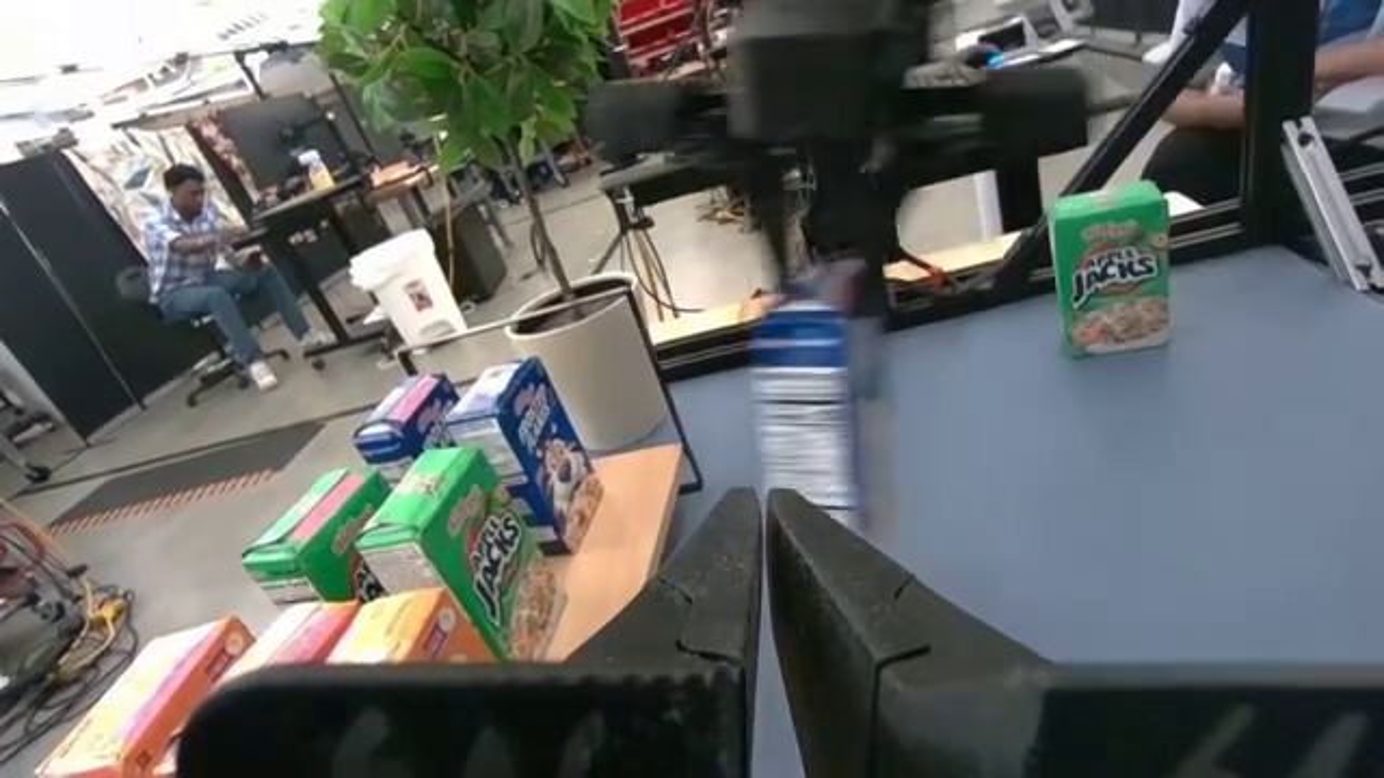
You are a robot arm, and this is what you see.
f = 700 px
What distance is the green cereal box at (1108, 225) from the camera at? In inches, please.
19.8 inches
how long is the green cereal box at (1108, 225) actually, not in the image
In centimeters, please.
12.5 centimeters
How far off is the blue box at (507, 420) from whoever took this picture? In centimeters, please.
43.2 centimeters
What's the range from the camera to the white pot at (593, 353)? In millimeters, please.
606 millimeters
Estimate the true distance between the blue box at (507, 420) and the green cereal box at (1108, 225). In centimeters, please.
44.2 centimeters
